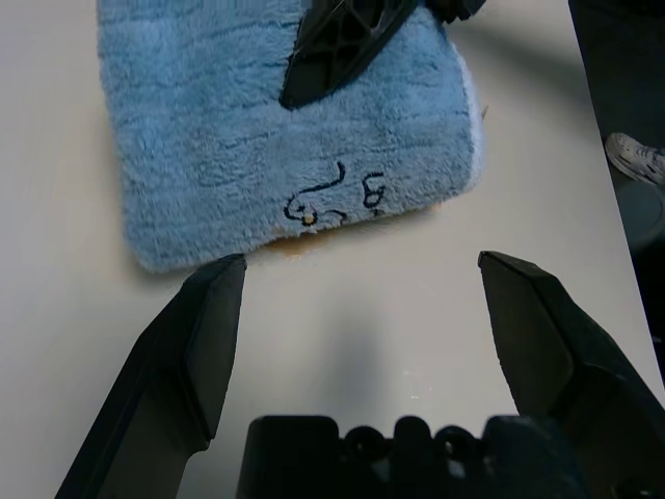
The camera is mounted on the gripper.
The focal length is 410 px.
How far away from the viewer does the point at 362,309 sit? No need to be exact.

Roughly 0.19 m.

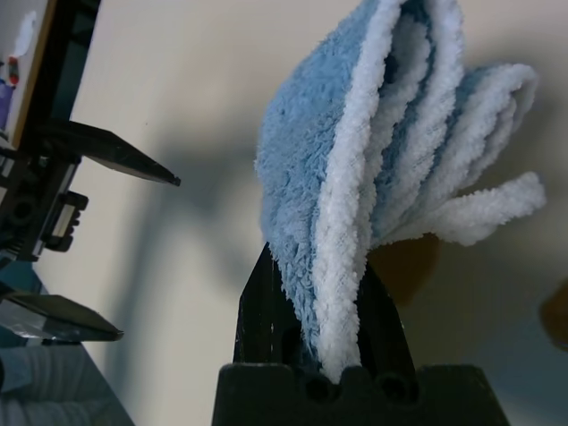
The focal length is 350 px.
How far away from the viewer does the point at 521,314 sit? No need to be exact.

Roughly 0.13 m.

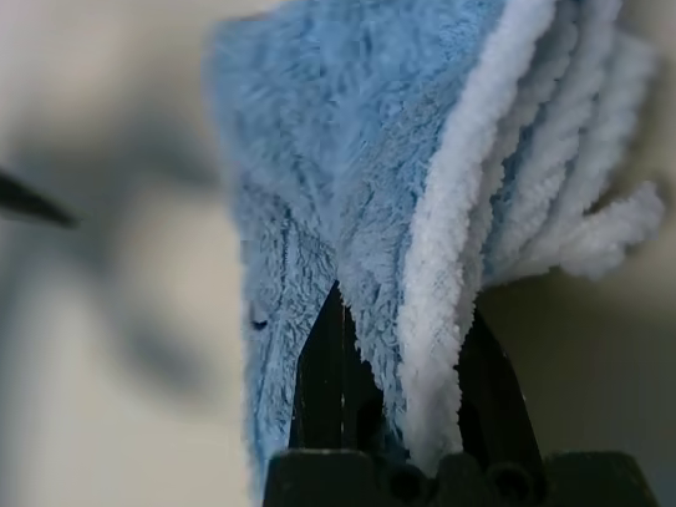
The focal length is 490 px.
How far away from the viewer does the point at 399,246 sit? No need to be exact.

Roughly 0.09 m.

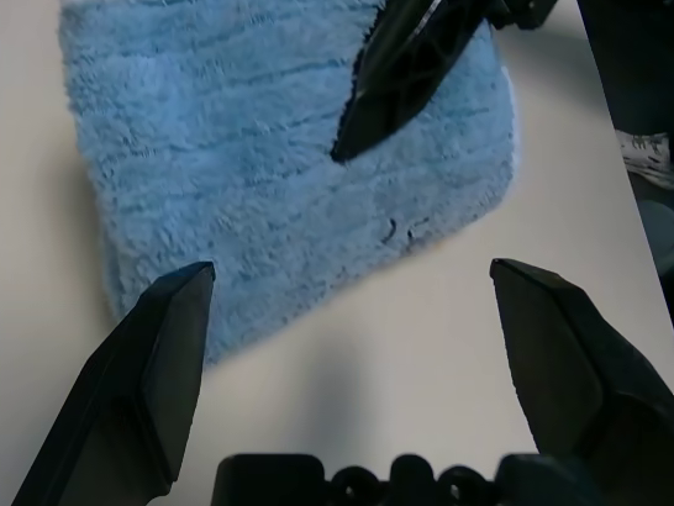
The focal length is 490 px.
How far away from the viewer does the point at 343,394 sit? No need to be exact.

Roughly 0.18 m.

